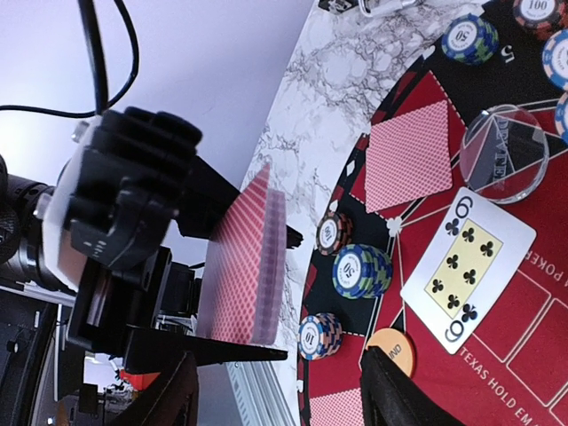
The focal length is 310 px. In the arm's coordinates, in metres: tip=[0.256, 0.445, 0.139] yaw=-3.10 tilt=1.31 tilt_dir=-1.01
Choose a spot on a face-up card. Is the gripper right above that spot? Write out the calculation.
Face-up card: at (480, 244)
Spot straight below the gripper: (465, 348)
Error right in the image ≈ 0.025 m
Error up in the image ≈ 0.057 m
Image right, in the arm's axes = (cos(yaw), sin(yaw)) = (cos(-3.10), sin(-3.10)) = (-0.999, -0.042)
Image up, in the arm's axes = (-sin(yaw), cos(yaw)) = (0.042, -0.999)
Move = error right · image right + error up · image up = 0.025 · (-0.999, -0.042) + 0.057 · (0.042, -0.999) = (-0.023, -0.058) m
Target = tip + move = (0.256, 0.445) + (-0.023, -0.058) = (0.233, 0.387) m
Distance to move = √((-0.023)² + (-0.058)²) = 0.062 m
Lined up (within 0.02 m)? 0.062 ≥ 0.02, so no
